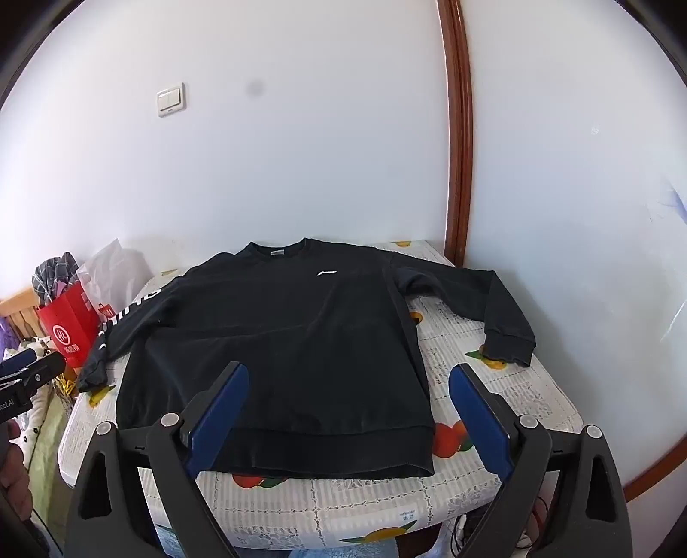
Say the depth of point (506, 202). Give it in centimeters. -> Maybe 54.0 cm.
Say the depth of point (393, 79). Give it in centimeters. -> Maybe 54.0 cm.
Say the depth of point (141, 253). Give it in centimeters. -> Maybe 66.0 cm.
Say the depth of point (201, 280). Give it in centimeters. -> Maybe 59.9 cm.
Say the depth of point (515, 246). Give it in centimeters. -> Maybe 54.2 cm.
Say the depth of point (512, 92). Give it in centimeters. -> Maybe 38.8 cm.
